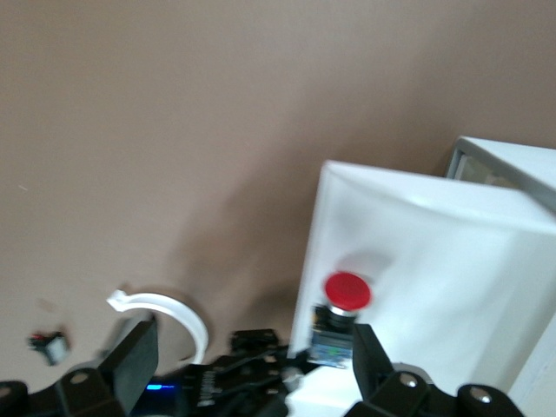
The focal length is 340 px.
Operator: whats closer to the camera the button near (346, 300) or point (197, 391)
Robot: the button near (346, 300)
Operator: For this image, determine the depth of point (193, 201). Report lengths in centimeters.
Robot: 44 cm
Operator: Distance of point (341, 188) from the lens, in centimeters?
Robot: 26 cm
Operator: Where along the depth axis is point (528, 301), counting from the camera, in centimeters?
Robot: 23 cm
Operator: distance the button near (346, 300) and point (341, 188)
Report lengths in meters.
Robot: 0.09 m
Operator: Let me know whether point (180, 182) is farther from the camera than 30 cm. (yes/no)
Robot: yes
